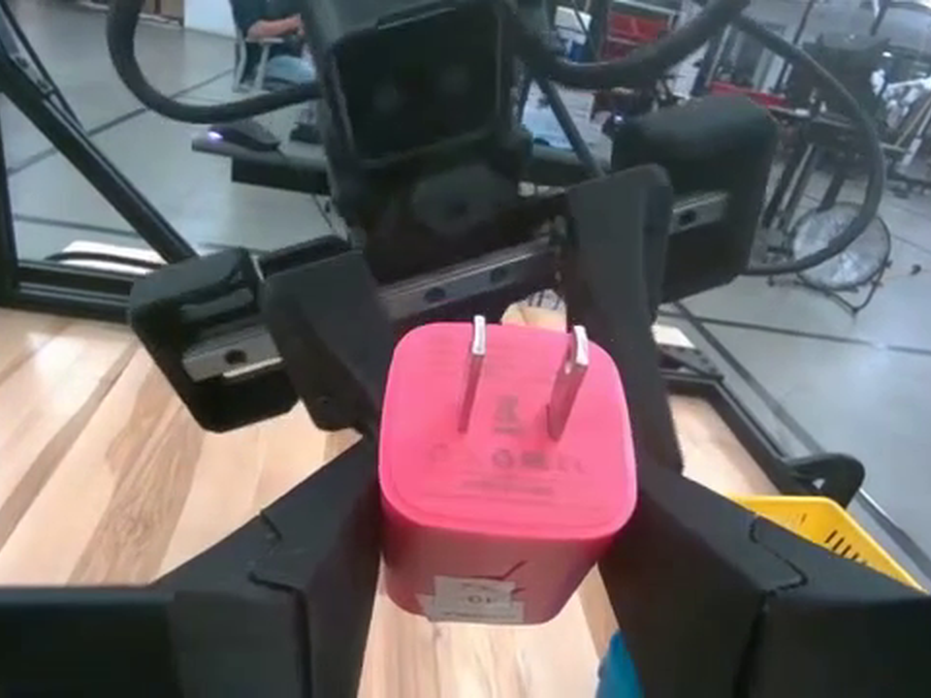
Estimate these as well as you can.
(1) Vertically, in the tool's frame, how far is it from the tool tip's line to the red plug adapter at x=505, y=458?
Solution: 1.3 cm up
